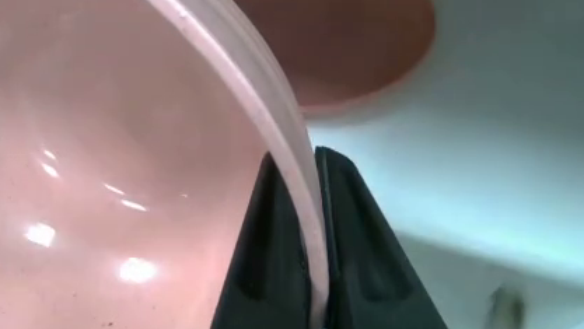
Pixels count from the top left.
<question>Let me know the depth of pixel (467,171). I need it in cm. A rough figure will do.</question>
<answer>Roughly 27 centimeters</answer>
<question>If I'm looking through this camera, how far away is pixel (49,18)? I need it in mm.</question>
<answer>Roughly 128 millimeters</answer>
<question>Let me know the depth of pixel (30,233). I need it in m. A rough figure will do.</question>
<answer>Roughly 0.16 meters</answer>
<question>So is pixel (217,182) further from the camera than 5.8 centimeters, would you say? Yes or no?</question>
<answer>Yes</answer>
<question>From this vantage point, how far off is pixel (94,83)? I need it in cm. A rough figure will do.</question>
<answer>Roughly 14 centimeters</answer>
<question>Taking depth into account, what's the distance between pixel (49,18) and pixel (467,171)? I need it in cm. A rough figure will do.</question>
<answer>Roughly 23 centimeters</answer>
